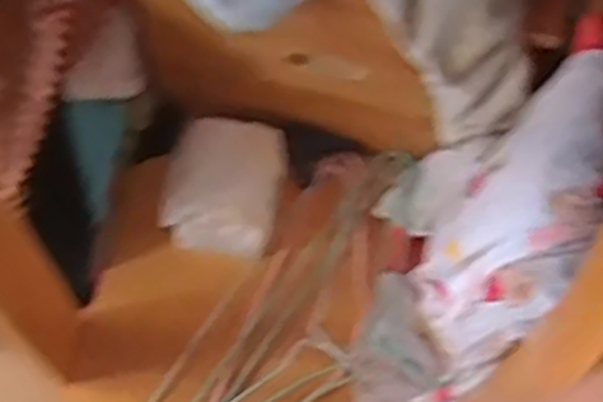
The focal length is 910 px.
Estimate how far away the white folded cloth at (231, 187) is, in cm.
100.0
